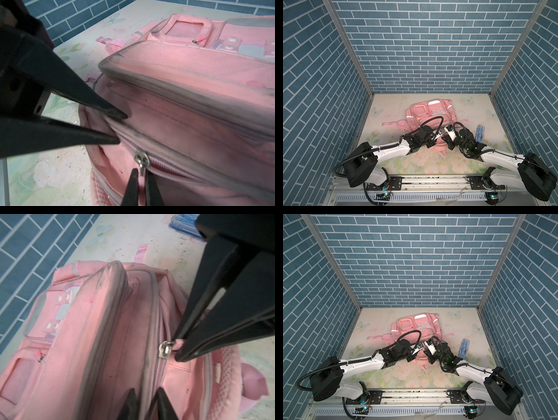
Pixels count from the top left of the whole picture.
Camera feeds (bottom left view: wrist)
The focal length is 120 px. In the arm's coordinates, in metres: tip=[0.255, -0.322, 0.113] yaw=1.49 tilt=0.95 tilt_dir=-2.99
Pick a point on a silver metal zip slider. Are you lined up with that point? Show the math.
Silver metal zip slider: at (165, 349)
Spot straight below the gripper: (145, 393)
Offset right in the picture ~ 0.020 m
Offset up in the picture ~ 0.030 m
Picture right, in the arm's axes = (cos(yaw), sin(yaw)) = (cos(1.49), sin(1.49)) = (0.081, 0.997)
Picture up, in the arm's axes = (-sin(yaw), cos(yaw)) = (-0.997, 0.081)
Move = offset right * picture right + offset up * picture up = 0.020 * (0.081, 0.997) + 0.030 * (-0.997, 0.081) = (-0.028, 0.022) m
Target = tip + move = (0.255, -0.322) + (-0.028, 0.022) = (0.227, -0.300) m
Length of the move = sqrt((-0.028)**2 + 0.022**2) = 0.036 m
Lined up (within 0.02 m)? 0.036 >= 0.02, so no
